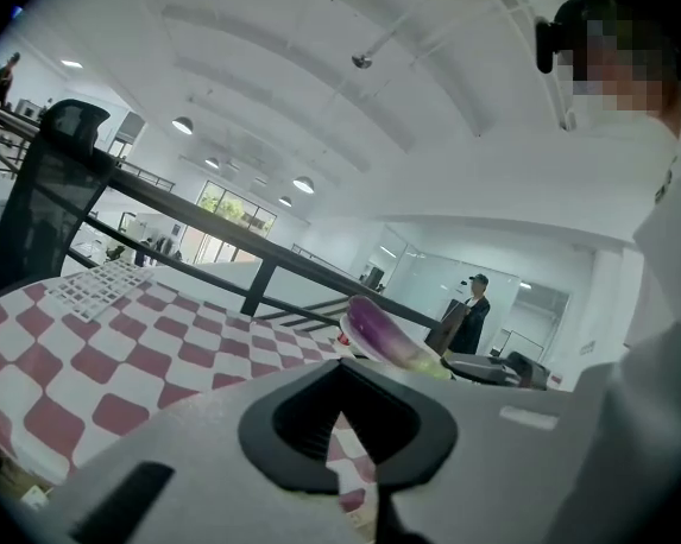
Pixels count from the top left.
Query: Which one is more distant from the lens: the eggplant seen at [383, 330] or pixel [409, 165]?
Result: Pixel [409, 165]
Query: What depth does the camera see pixel [183, 150] at?
Result: Roughly 13.9 ft
Query: Which object, pixel [205, 316] or pixel [265, 270], has more distance to the camera?
Result: Pixel [265, 270]
Query: If I'm looking through this camera, how far away is pixel [371, 169]?
Result: Roughly 13.5 ft
Query: Give the depth of pixel [340, 263] relative to the camera.
Result: Roughly 13.7 ft
Query: Compute the norm of the vector from the eggplant seen at [383, 330] to pixel [205, 316].
Result: Roughly 1.8 ft
Query: Give the depth of pixel [427, 286] relative to the camera.
Result: Roughly 13.8 ft
Query: For the log: distance between pixel [371, 169] and pixel [409, 165]?
Result: Roughly 4.2 ft
